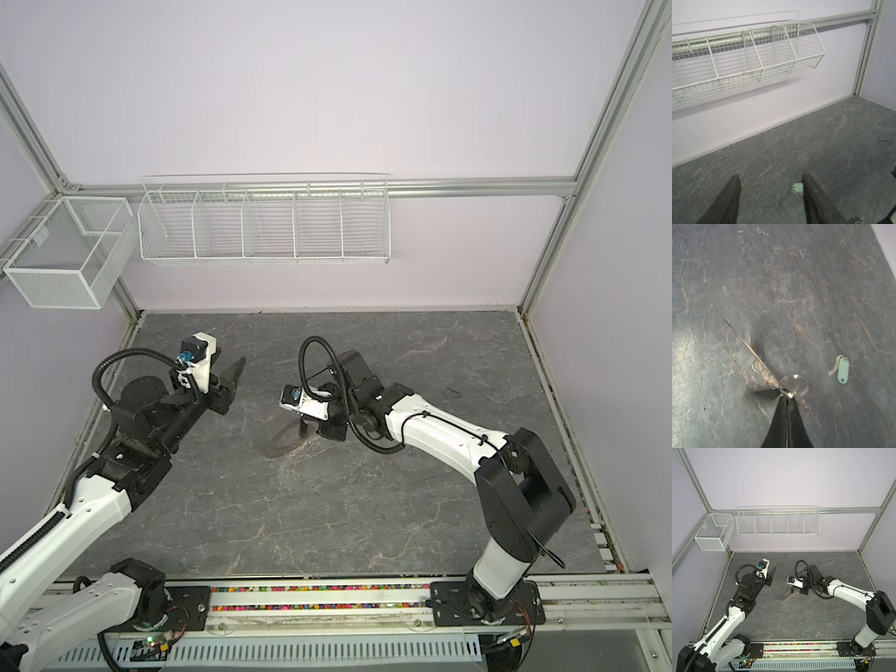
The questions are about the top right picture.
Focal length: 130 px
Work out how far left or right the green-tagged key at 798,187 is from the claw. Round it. Right 0.09 metres.
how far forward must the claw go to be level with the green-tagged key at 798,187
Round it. 0.18 metres.
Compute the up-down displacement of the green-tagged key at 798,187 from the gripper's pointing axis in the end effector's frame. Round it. Down 0.27 metres.
